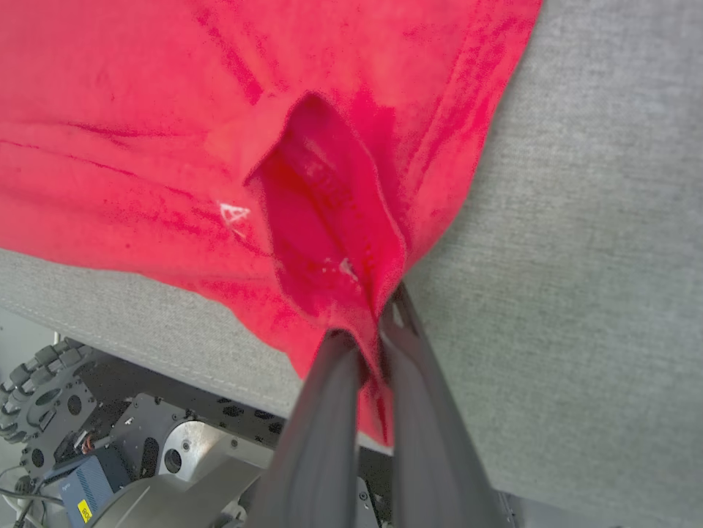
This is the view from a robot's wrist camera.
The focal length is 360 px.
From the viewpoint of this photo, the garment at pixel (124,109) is 15 cm away.
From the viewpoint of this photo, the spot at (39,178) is 15 cm away.
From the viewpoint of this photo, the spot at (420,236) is 11 cm away.
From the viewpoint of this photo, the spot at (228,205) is 12 cm away.
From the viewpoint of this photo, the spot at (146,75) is 14 cm away.
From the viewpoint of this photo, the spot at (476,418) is 12 cm away.
